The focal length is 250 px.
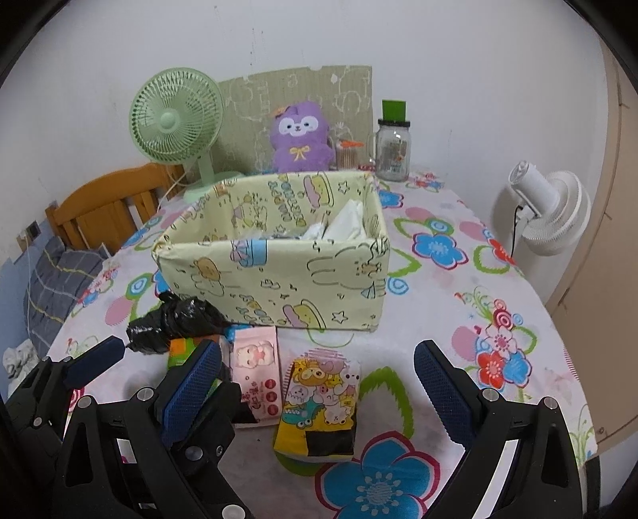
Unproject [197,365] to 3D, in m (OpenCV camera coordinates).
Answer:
(-0.048, 0.037, 0.086)

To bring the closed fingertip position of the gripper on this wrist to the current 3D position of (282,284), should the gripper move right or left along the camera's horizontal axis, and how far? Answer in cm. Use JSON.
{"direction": "left", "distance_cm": 2.8}

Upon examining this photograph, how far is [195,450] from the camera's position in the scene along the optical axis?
0.06 metres

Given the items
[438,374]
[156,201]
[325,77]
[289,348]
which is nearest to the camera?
[438,374]

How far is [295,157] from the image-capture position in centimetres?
49.3

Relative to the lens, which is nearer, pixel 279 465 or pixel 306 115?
pixel 279 465

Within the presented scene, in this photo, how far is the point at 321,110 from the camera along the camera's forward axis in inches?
21.03

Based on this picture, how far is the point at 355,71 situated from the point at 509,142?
0.52m

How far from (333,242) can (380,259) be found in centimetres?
3.4

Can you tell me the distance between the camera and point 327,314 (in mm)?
206

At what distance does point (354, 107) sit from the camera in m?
0.53

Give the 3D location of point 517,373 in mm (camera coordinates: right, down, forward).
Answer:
(188, 94, 159)

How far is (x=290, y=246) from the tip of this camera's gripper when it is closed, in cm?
6.6

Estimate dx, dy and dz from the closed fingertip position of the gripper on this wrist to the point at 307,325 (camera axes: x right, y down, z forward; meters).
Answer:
(-0.010, 0.010, 0.089)

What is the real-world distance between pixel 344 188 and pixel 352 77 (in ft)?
1.44

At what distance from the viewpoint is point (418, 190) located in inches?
18.60

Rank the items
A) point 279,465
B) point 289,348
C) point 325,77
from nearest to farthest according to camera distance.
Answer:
point 279,465, point 289,348, point 325,77

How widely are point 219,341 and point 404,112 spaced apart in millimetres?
527

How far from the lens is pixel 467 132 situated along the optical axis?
52.4 centimetres

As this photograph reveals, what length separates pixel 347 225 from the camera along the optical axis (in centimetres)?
22.7

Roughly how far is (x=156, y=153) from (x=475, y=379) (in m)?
0.64

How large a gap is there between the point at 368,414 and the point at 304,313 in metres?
0.10

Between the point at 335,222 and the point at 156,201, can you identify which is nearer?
the point at 335,222

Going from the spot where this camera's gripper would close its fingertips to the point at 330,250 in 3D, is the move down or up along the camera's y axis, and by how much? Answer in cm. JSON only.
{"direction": "up", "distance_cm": 5.2}

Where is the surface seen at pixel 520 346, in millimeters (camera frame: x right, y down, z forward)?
(208, 75, 179)

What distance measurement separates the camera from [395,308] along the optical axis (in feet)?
0.79

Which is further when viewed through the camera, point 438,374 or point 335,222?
point 335,222
